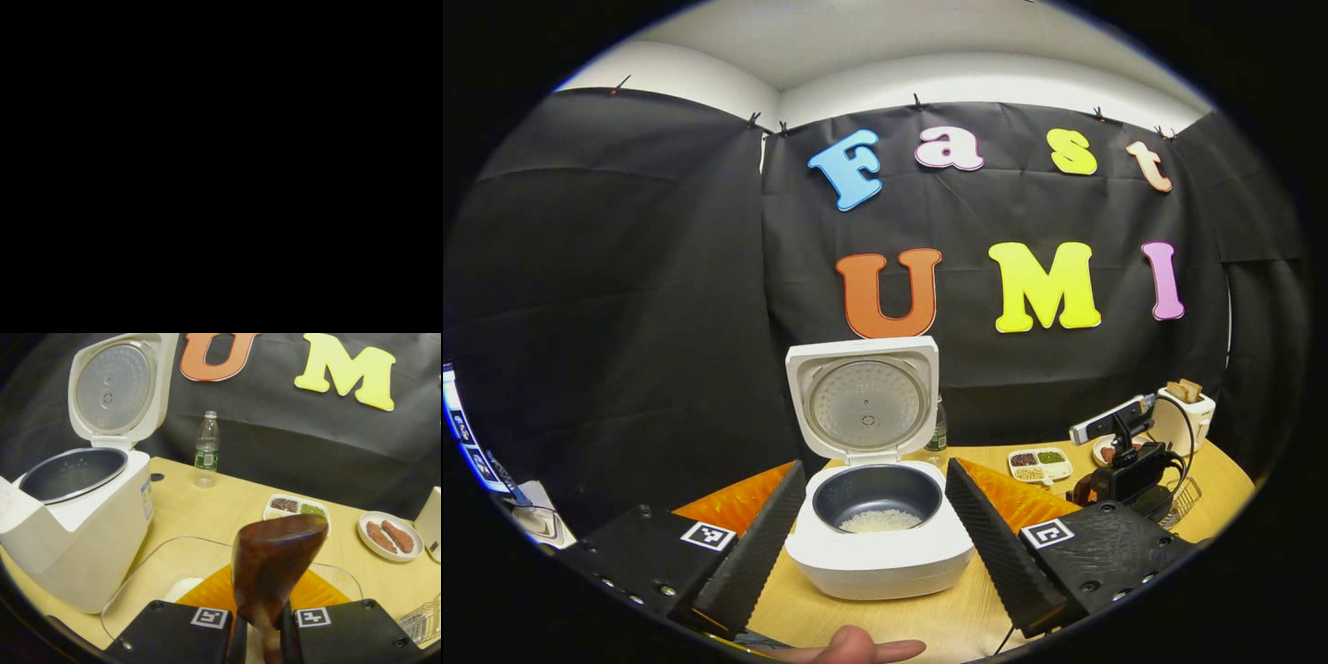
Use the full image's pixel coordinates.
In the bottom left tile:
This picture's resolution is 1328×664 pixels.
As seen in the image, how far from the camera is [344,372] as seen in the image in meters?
0.38

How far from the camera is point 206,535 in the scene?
349 mm

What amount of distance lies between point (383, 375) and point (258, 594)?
2.506 ft

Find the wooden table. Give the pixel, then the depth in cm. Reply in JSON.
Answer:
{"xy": [212, 510], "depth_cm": 43.0}

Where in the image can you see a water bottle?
[206,448]

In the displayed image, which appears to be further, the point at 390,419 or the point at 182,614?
the point at 390,419

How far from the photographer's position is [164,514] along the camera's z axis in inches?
15.70

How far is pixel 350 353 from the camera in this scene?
33.6cm

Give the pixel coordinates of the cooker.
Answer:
(71,534)

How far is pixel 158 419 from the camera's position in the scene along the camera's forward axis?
255 millimetres

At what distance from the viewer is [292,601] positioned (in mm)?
82

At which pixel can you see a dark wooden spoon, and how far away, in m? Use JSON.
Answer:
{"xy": [276, 557], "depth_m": 0.054}

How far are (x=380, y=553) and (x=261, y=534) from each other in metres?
0.39

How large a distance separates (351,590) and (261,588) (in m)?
0.28

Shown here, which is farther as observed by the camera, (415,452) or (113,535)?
(415,452)

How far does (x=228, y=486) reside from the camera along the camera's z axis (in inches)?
21.77

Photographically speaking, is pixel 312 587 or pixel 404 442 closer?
pixel 312 587

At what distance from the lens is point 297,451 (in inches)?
22.19

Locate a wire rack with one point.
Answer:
[433,616]

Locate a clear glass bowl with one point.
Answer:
(151, 563)

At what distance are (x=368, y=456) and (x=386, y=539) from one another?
331 mm

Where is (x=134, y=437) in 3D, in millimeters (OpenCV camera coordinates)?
(-150, -111, 284)

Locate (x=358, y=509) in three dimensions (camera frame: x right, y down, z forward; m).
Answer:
(0.396, 0.047, 0.450)
